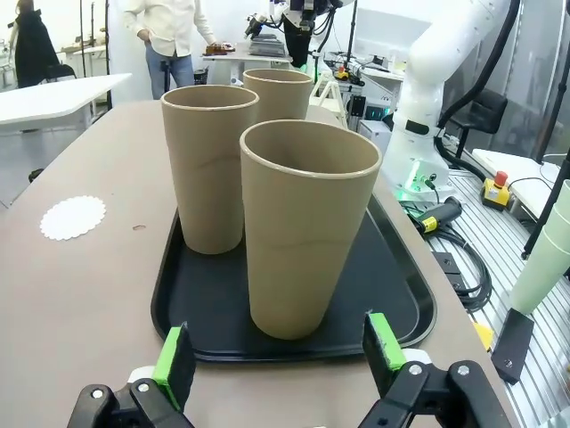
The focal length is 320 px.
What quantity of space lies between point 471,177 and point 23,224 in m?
1.15

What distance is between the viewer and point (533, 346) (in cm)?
40.5

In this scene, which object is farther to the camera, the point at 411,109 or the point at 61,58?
the point at 61,58

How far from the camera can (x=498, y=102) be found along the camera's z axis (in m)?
2.39

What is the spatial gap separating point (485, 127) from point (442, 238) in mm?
2617

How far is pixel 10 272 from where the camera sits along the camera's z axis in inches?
10.51

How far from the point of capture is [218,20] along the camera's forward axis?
2.50 meters

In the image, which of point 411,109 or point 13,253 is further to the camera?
point 411,109

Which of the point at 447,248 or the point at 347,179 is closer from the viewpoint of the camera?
the point at 347,179

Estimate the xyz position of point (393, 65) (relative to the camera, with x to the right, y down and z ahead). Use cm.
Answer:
(78.1, -107.8, 203.1)

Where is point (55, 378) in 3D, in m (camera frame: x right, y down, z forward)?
(-0.184, 0.130, 0.191)

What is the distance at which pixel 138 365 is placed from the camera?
220 millimetres

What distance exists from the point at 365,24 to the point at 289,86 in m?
2.09

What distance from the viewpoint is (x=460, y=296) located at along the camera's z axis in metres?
0.48

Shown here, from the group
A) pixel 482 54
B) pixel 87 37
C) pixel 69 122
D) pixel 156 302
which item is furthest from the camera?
pixel 87 37

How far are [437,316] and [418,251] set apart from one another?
102 mm

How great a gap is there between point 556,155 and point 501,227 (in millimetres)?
2387

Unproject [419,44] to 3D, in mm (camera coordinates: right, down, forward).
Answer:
(305, -390, 610)

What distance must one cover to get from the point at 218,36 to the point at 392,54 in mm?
1571

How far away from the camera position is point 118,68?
2.31 m

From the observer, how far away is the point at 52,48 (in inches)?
105.71

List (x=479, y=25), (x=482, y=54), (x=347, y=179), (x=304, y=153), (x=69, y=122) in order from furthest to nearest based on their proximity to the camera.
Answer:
(x=482, y=54), (x=69, y=122), (x=479, y=25), (x=304, y=153), (x=347, y=179)

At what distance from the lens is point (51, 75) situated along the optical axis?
2.64 metres
